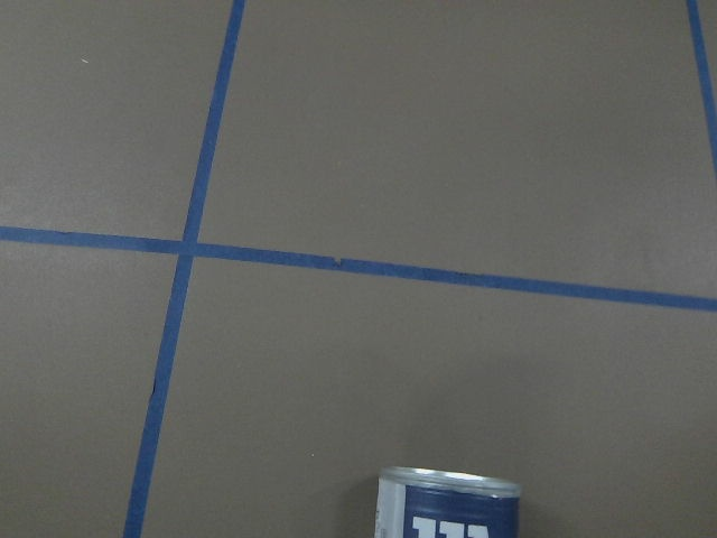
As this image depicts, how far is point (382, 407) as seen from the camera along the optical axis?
1.091 ft

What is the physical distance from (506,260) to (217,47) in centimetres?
27.7

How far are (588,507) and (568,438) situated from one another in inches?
1.63

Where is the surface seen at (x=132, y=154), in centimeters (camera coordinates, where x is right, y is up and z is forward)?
(-16.3, 8.5, 37.6)

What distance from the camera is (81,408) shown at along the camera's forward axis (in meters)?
0.320

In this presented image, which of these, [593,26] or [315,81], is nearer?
[315,81]

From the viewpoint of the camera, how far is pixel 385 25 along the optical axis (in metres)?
0.428

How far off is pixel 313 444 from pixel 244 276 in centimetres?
11.9

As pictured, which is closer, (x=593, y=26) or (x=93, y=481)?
(x=93, y=481)

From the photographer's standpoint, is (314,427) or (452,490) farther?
(314,427)

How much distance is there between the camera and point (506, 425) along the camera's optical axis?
33.4cm

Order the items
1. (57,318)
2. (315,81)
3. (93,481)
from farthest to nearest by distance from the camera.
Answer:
1. (315,81)
2. (57,318)
3. (93,481)

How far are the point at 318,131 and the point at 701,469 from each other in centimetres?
34.8

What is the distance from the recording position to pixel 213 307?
34.5cm

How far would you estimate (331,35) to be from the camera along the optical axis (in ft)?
1.381

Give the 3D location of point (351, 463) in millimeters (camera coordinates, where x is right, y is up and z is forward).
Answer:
(-5, -119, 321)

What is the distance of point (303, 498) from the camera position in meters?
0.313

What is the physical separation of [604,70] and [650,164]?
90 mm

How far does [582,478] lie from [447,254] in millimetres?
167

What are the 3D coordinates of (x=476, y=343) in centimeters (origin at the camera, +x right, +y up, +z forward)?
(7.9, -4.9, 35.0)

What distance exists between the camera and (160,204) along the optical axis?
36.5 cm

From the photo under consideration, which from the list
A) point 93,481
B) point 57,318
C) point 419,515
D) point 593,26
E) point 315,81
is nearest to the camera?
point 419,515

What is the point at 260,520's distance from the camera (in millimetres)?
308
